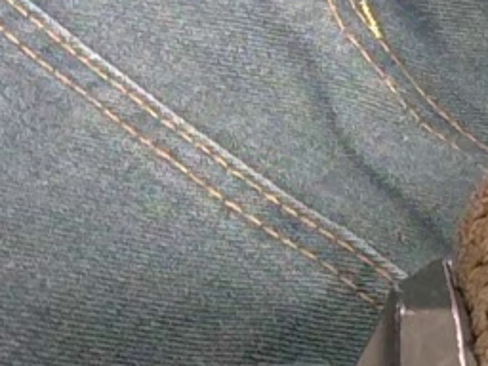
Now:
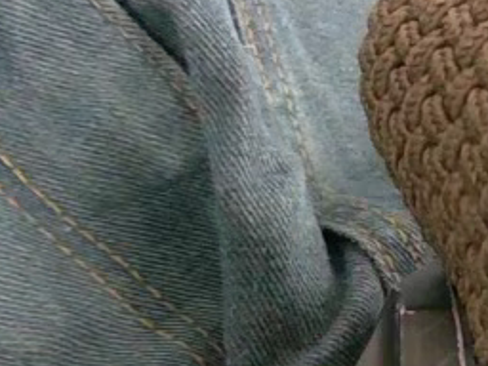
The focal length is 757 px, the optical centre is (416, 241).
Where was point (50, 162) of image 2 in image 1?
[478, 111]
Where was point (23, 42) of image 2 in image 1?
[444, 19]
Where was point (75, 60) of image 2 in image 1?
[485, 25]
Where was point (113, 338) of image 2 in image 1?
out of view
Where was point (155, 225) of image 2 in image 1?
out of view
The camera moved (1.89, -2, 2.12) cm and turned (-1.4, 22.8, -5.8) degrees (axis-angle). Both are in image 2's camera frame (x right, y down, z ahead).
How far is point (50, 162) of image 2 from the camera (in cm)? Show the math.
In image 1: (478, 111)
Lens distortion: small
Without the rotation = (478, 111) rotated by (1.4, -22.8, 5.8) degrees = (183, 77)
Disparity in x = 183 - 50 = 133 px
Pixels from centre = 183 - 416 = -233 px
Depth = (focal length * move right - pixels from centre * move ahead) / disparity = (757 * 1.89 - (-233) * 2.12) / 133 = (1430.73 - (-493.96)) / 133 = 1924.69 / 133 = 14.5 cm
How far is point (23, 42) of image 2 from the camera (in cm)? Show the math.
In image 1: (444, 19)
Lens distortion: small
Without the rotation = (444, 19) rotated by (1.4, -22.8, 5.8) degrees = (156, -28)
Disparity in x = 156 - 23 = 133 px
Pixels from centre = 156 - 416 = -260 px
Depth = (focal length * move right - pixels from centre * move ahead) / disparity = (757 * 1.89 - (-260) * 2.12) / 133 = (1430.73 - (-551.2)) / 133 = 1981.93 / 133 = 14.9 cm
